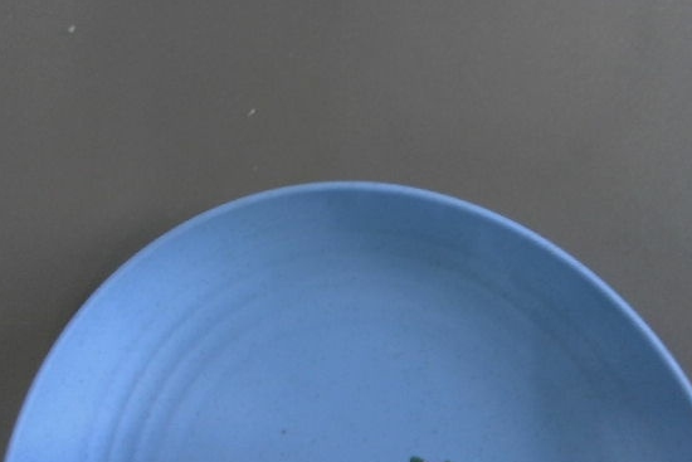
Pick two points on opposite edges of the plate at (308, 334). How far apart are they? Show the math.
Physical size ≈ 18.8 cm
Opposite edges: (61, 336), (654, 336)
Size in pixels = 654 - 61 = 593 px
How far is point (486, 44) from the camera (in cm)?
21.2
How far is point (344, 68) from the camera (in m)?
0.219
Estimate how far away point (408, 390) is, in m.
0.198
